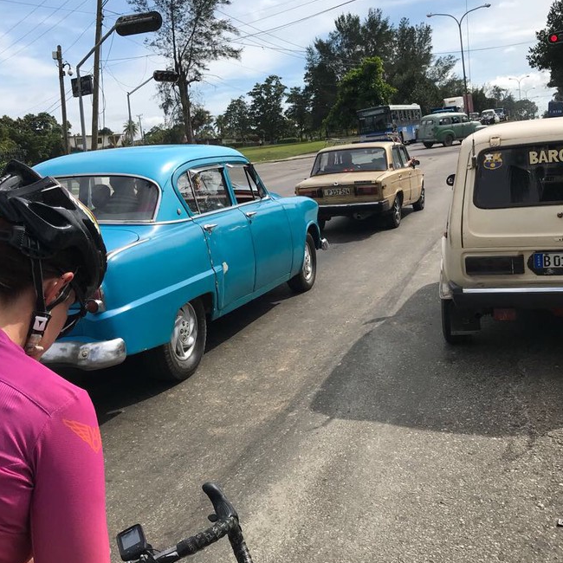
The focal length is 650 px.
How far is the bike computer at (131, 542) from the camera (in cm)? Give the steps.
Edges: (126, 529), (138, 559)
Physical size ≈ 6.9 cm
Size in pixels = √((138 − 126)² + (559 − 529)²) = 32 px
Depth = focal length × physical size ÷ size in pixels = 650 × 6.9 ÷ 32 = 140.2 cm
